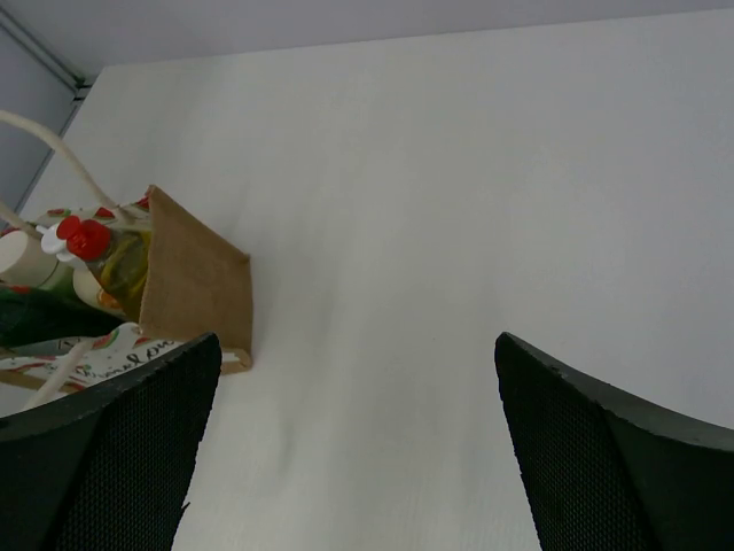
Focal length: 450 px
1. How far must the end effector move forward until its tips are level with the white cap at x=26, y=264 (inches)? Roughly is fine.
~8 in.
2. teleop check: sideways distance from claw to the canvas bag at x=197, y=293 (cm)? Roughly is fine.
Left 15 cm.
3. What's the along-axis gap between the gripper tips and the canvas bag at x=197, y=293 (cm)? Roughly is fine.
~18 cm.
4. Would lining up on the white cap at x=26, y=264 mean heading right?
No.
